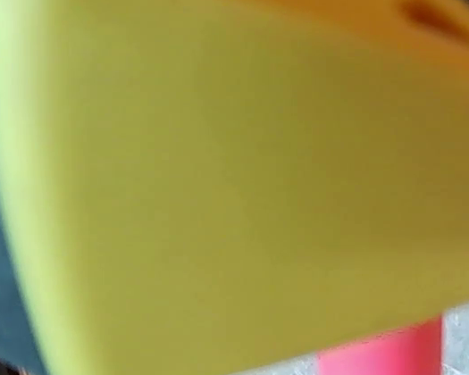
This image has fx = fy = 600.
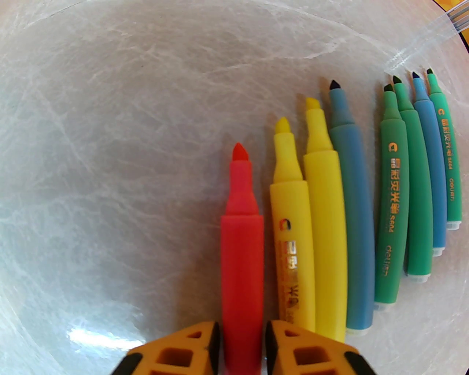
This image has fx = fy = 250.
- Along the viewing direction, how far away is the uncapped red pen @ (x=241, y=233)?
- about 7.9 cm
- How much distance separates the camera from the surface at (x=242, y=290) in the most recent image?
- about 7.8 cm
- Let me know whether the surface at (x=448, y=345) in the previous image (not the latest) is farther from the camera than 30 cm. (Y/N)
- N
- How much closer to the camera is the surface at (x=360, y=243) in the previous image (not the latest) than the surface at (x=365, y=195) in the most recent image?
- 5.7 cm
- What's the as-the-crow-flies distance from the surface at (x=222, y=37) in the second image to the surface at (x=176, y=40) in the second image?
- about 2.2 cm
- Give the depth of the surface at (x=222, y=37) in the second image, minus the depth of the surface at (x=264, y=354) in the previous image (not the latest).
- 5.9 cm
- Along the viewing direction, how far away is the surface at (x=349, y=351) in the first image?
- about 6.5 cm
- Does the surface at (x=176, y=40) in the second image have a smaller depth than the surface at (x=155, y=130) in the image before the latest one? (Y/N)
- N
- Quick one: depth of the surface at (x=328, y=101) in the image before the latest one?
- about 2.9 cm
